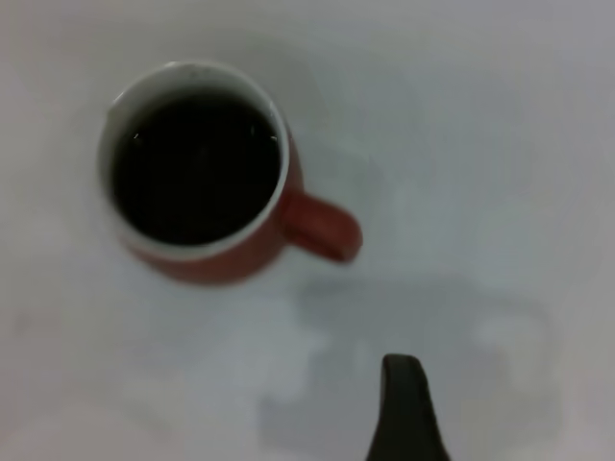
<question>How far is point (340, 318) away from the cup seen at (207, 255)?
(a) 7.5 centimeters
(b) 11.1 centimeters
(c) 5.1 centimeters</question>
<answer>b</answer>
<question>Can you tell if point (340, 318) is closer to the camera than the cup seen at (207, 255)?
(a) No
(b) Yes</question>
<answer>a</answer>
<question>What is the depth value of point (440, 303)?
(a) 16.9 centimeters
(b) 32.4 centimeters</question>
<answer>b</answer>
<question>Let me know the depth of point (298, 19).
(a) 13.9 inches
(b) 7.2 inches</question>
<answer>a</answer>
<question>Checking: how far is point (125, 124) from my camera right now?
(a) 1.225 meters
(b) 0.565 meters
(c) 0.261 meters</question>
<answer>c</answer>
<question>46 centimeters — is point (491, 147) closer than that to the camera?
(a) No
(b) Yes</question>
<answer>b</answer>
